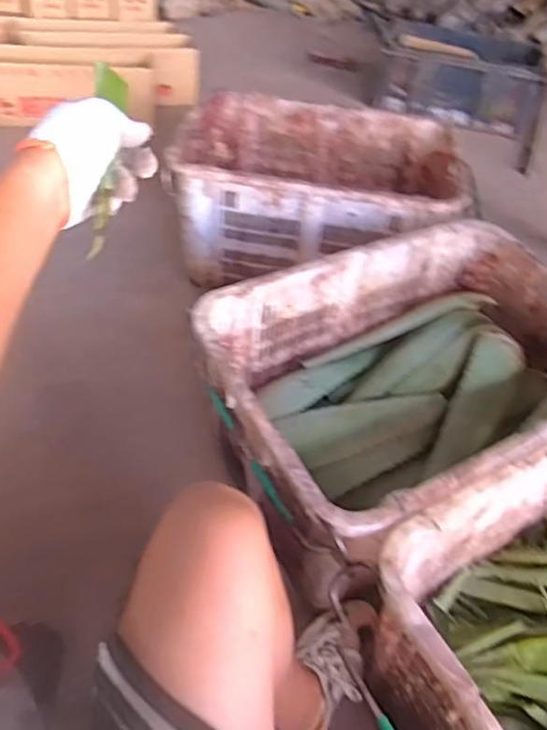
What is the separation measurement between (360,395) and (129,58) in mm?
1672

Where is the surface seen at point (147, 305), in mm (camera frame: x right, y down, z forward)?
(-313, -151, 1553)

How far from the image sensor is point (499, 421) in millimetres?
1155

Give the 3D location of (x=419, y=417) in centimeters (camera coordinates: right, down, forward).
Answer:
(27.0, 9.6, 115.1)

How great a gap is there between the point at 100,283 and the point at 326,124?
77.0 centimetres

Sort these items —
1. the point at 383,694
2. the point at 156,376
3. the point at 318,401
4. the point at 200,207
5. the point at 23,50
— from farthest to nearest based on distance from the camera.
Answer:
the point at 23,50, the point at 156,376, the point at 200,207, the point at 318,401, the point at 383,694

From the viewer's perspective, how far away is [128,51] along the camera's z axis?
225.6 cm

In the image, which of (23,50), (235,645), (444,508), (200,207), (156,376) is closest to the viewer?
(235,645)

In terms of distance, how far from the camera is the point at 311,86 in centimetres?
224.5

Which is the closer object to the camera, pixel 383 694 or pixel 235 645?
pixel 235 645

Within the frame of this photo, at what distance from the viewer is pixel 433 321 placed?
52.66 inches

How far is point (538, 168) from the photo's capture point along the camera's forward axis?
8.055 feet

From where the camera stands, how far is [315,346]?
1.279 m

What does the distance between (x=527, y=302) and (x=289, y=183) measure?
56.6 cm

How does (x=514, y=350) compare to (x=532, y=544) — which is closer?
(x=532, y=544)

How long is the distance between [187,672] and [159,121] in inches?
87.89

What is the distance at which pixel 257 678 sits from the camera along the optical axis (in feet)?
1.781

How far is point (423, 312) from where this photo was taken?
1324 millimetres

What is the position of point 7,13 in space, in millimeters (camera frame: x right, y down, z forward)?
(-1023, -1356, 2351)

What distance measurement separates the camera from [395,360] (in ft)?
4.318

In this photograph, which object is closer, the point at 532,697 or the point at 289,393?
the point at 532,697

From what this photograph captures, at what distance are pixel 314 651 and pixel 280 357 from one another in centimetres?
53.1

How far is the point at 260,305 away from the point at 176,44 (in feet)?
5.740
